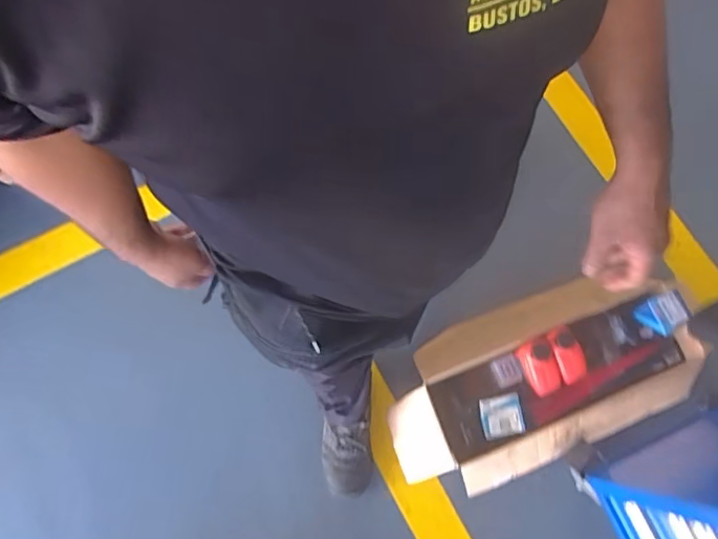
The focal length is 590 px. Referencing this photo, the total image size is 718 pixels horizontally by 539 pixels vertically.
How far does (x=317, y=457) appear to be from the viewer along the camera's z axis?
5.418 feet

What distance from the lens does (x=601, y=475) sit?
1186 mm

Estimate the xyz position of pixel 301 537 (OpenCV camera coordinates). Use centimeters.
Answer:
(-14.0, 67.7, 153.4)

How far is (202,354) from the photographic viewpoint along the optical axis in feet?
5.665

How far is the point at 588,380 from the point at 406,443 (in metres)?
0.438

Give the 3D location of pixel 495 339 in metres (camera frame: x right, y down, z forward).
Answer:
(0.322, 0.163, 1.355)

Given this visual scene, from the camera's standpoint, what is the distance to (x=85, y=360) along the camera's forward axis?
1.668 m

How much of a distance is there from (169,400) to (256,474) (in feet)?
1.035

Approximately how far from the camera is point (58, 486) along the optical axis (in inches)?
62.08

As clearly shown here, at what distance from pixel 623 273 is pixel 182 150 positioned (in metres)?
0.481

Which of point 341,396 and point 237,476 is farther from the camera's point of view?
point 237,476

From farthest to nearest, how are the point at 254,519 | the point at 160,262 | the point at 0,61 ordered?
the point at 254,519
the point at 160,262
the point at 0,61

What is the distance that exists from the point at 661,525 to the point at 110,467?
1310 millimetres

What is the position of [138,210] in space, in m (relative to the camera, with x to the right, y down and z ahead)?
(-0.232, -0.064, 0.653)

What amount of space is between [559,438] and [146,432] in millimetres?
1068

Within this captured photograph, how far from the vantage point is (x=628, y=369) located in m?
1.285

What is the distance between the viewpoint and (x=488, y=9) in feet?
0.885

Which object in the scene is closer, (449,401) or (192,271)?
(192,271)

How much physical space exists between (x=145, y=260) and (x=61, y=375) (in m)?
1.134

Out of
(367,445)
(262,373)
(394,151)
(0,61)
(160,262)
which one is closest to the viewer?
(0,61)

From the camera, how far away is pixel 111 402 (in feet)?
5.418

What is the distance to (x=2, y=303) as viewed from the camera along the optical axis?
166.8 centimetres

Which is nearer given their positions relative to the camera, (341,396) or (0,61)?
(0,61)
